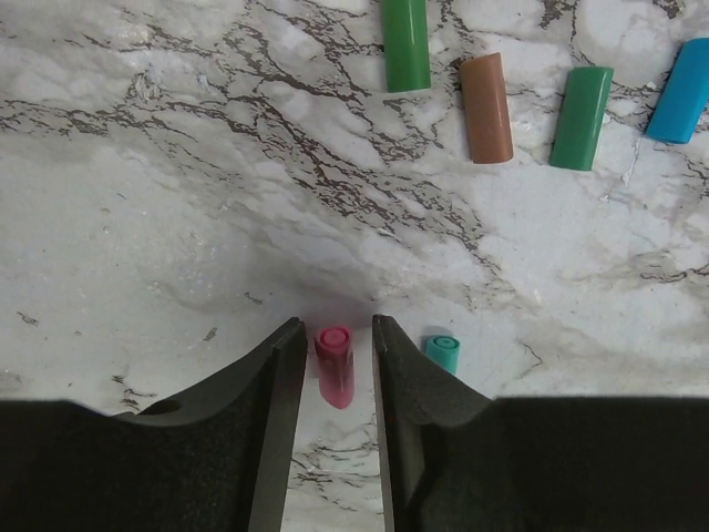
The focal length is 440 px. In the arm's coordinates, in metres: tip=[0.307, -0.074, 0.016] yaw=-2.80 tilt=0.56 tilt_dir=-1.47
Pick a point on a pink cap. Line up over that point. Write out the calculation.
Pink cap: pixel (335, 364)
Spot straight below the gripper: (337, 325)
Offset right in the image ~ -0.003 m
Offset up in the image ~ -0.008 m
Image right, in the arm's axes = (cos(yaw), sin(yaw)) = (cos(-2.80), sin(-2.80)) = (-0.942, -0.335)
Image up, in the arm's axes = (-sin(yaw), cos(yaw)) = (0.335, -0.942)
Move = offset right * image right + offset up * image up = -0.003 * (-0.942, -0.335) + (-0.008) * (0.335, -0.942) = (0.000, 0.009) m
Target = tip + move = (0.307, -0.074) + (0.000, 0.009) = (0.307, -0.065) m
Distance to move = sqrt(0.000**2 + 0.009**2) = 0.009 m
Lined up to begin with (within 0.02 m)? 0.009 < 0.02, so yes
